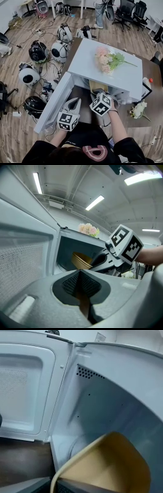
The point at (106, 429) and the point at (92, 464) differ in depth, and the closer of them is the point at (92, 464).
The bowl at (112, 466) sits 15.7cm from the camera.
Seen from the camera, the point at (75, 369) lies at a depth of 15.7cm.
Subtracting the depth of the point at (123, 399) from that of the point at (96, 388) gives -5.7cm.
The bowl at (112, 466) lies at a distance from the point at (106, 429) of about 17.9cm.
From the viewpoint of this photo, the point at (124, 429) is 33.8cm away.
